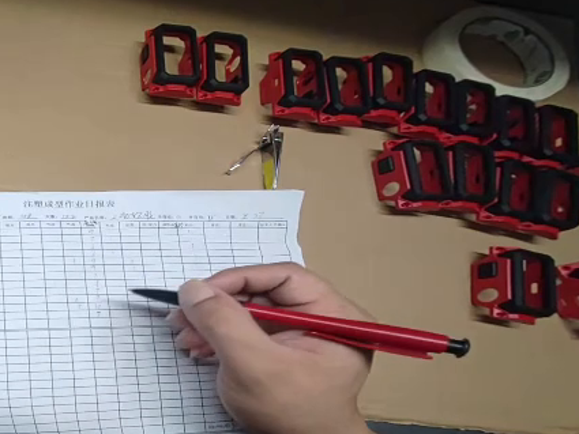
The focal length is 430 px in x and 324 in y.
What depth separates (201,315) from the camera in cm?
20.0

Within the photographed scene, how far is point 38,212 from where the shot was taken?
0.779ft

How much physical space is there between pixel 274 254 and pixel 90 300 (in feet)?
0.422

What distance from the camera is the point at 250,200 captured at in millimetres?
322

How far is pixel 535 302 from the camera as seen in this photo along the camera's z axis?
1.335 feet

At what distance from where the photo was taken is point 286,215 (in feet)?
1.093

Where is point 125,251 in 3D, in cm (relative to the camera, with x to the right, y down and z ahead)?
(-8.1, 2.2, 26.3)

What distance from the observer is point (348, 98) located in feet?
1.326

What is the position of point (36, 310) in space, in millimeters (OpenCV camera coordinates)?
(-117, 62, 211)

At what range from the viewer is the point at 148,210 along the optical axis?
0.280 metres

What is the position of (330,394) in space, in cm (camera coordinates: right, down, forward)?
(2.1, 9.7, 20.9)

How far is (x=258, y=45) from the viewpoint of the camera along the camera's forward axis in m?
0.398

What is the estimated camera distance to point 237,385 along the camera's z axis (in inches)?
7.76
